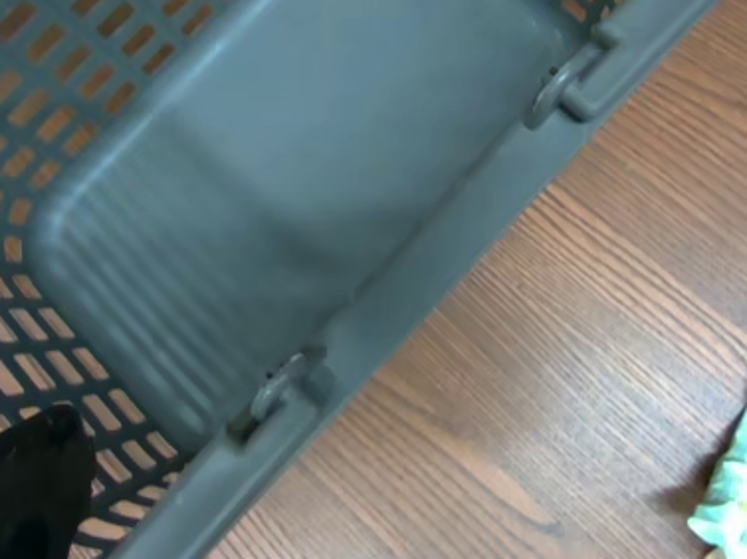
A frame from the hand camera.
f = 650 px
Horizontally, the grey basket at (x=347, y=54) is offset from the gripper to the left.
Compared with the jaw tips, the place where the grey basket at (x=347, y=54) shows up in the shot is higher.
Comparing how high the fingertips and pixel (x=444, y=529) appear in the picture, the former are higher.
